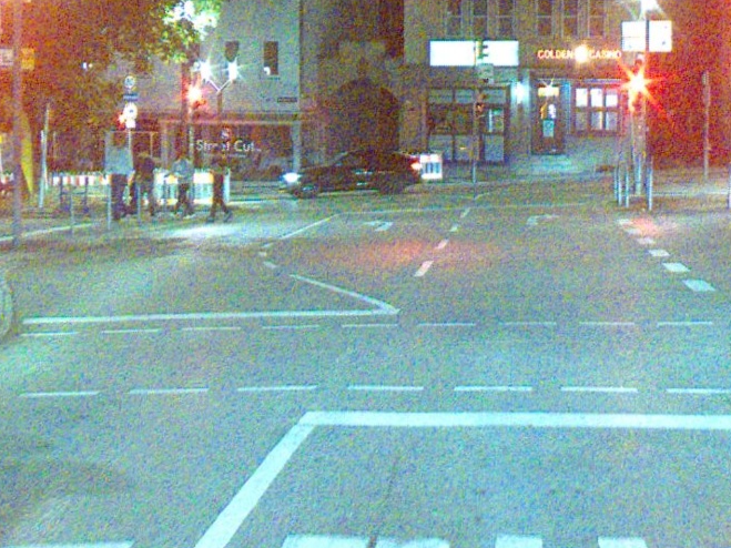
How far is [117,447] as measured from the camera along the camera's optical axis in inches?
383

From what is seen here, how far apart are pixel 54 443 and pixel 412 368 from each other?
3.50m

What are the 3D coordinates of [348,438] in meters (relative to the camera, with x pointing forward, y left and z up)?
(9.84, 0.09, -0.85)

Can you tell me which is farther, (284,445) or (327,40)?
(327,40)

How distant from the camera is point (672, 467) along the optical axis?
8806mm

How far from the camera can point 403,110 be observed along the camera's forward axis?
6978 cm

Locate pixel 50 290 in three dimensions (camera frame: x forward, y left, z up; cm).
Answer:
(2175, 369, -17)

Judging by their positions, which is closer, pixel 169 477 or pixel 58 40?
pixel 169 477

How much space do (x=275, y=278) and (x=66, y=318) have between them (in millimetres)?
4948

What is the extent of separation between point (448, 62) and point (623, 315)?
53177 millimetres

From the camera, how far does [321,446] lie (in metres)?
9.42

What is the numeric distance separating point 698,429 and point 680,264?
1315 centimetres

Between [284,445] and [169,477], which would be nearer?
[169,477]

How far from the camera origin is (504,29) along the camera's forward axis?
226 ft

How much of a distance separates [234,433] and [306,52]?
2336 inches

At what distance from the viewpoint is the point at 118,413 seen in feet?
35.6

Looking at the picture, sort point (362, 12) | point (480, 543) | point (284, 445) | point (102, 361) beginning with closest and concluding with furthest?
point (480, 543) < point (284, 445) < point (102, 361) < point (362, 12)

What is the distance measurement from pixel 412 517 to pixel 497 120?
68627 mm

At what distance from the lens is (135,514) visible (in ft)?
25.6

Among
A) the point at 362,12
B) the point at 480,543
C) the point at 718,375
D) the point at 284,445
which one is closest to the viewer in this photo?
the point at 480,543

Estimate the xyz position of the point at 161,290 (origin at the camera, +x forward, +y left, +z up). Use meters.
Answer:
(21.06, 2.34, -0.16)

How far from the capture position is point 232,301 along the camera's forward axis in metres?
19.2

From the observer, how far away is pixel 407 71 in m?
69.4
